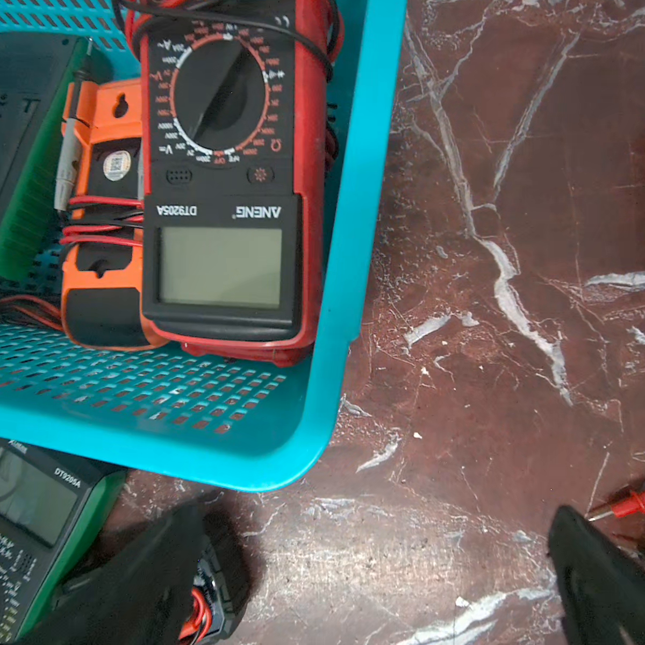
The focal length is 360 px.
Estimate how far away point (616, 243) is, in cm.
23.5
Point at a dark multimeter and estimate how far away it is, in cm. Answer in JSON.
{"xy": [236, 86], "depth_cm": 16.2}
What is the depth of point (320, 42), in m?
0.16
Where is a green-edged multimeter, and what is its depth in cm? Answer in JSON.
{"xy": [42, 498], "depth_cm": 24.4}
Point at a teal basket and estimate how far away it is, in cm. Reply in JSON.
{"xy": [207, 420], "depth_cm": 17.2}
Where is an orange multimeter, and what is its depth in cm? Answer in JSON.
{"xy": [104, 321], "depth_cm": 22.3}
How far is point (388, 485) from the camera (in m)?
0.24
